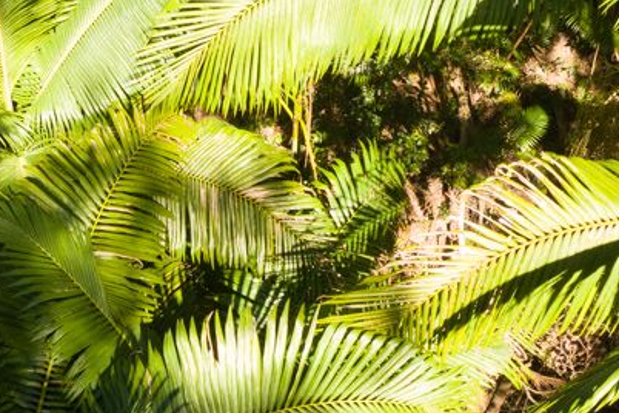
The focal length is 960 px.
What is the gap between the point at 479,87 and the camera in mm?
6585

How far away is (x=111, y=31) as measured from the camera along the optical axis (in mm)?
4505

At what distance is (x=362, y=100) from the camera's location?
6366 mm

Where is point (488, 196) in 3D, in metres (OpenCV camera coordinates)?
(0.65, -0.03, 3.62)

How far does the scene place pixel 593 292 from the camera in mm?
3236

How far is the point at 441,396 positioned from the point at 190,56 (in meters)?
1.46

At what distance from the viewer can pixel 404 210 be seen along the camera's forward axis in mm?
5399

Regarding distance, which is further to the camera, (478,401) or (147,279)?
(478,401)

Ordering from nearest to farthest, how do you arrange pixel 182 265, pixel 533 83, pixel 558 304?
pixel 558 304
pixel 182 265
pixel 533 83

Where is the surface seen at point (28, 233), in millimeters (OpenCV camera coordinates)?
(-1015, 96, 3385)

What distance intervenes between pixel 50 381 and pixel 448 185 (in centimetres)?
336

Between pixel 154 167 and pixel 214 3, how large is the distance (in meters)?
0.85

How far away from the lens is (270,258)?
166 inches

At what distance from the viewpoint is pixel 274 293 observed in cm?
422

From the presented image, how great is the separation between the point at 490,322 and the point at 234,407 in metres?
0.91

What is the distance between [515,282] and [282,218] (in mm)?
1307

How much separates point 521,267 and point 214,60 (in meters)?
1.24

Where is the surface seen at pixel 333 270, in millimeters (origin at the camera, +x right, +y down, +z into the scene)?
(104, 291, 4373)

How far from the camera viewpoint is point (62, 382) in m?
3.53

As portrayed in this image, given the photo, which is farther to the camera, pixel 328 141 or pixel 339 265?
pixel 328 141

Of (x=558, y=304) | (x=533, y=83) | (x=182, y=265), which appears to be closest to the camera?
(x=558, y=304)

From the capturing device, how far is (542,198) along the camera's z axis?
330 centimetres
